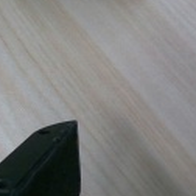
Q1. Is the spot at pixel (167, 30) more distant from the camera than 30 cm? True or false?
A1. false

Q2. Say the depth of the spot at pixel (106, 162).
A2. 12.7 cm

Q3. dist the spot at pixel (44, 78) to the spot at pixel (167, 30)?
A3. 5.3 cm

Q4. How far does the camera sit from the spot at pixel (67, 17)?
A4. 14.7 cm

Q5. whether the spot at pixel (44, 78) is farther from the viewer than the spot at pixel (192, 175)
True or false?
A5. true

Q6. Give the depth of the spot at pixel (160, 111) relative to the camera.
A6. 12.7 cm

Q7. I want to know how far the spot at pixel (106, 162) is from the spot at pixel (181, 111).
A7. 3.4 cm

Q8. distance from camera to the spot at pixel (181, 111)?
A8. 12.5 cm

